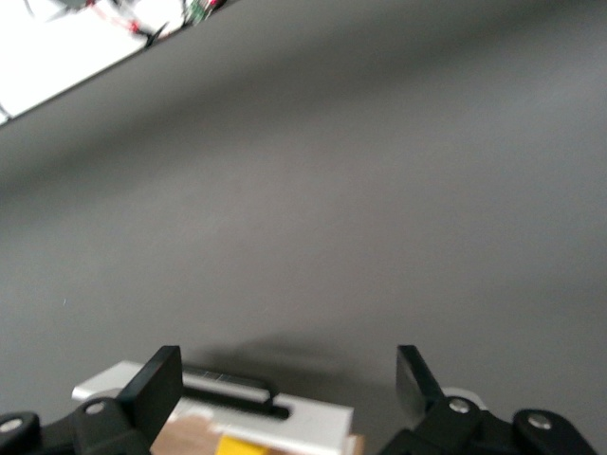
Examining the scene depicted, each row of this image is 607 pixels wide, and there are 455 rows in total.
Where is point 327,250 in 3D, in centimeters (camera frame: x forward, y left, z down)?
(52.4, -3.1, 3.1)

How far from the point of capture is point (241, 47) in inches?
20.85

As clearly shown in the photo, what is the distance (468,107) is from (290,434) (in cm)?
44.0

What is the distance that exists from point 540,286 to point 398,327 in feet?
0.62

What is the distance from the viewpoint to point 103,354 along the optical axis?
2.042ft

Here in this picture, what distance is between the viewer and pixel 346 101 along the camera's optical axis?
503 mm

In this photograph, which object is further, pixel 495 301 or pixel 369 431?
pixel 369 431

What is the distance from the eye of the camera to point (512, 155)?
46.4cm

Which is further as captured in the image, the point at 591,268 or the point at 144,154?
the point at 144,154

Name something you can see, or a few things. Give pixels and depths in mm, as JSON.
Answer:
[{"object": "handle", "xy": [237, 403], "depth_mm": 411}]

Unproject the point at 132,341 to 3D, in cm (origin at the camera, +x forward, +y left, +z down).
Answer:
(60.7, 28.9, 18.8)

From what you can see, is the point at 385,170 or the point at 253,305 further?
the point at 253,305

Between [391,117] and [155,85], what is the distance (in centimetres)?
36.2

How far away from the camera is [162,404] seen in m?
0.13

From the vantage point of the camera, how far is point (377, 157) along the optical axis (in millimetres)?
500

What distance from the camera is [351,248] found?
0.52 m

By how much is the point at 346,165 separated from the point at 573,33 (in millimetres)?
313

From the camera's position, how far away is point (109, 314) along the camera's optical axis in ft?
2.01
